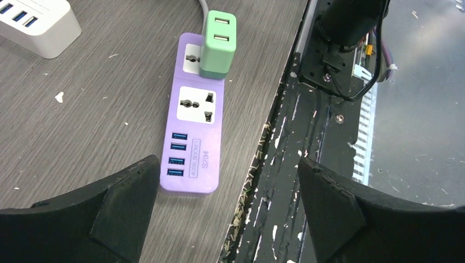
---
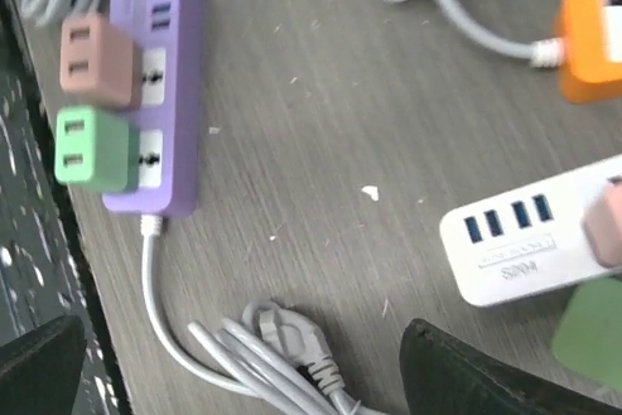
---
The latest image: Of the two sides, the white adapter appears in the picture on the right.
